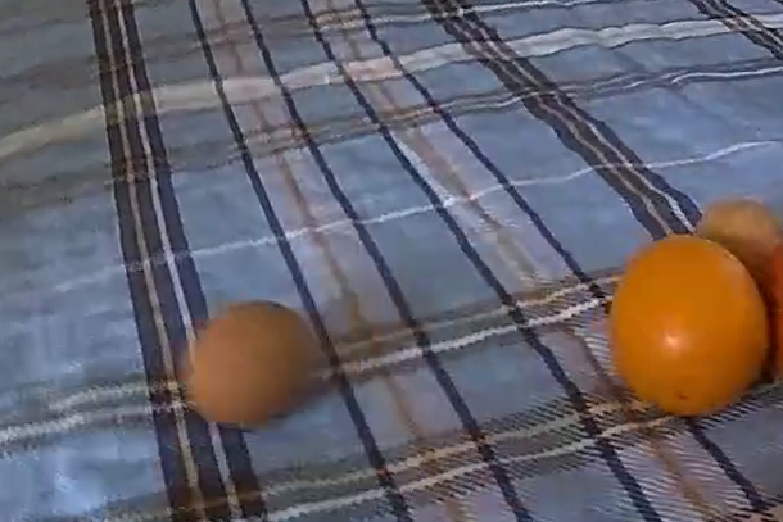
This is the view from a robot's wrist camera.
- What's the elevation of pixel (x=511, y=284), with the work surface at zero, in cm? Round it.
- 0 cm
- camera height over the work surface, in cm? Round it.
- 13 cm
